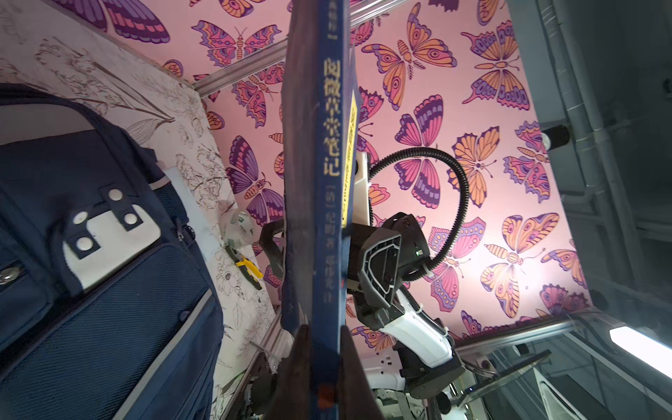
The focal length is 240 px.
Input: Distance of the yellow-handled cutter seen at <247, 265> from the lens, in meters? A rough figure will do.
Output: Close to 0.67 meters.
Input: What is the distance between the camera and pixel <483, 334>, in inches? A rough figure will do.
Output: The depth is 29 inches.
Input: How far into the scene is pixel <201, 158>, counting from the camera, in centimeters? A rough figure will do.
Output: 64 centimeters from the camera.
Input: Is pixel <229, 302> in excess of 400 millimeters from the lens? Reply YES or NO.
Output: YES
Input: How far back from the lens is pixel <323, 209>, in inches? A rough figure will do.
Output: 3 inches, roughly.
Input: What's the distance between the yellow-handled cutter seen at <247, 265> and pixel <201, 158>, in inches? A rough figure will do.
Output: Around 12 inches, point to point.
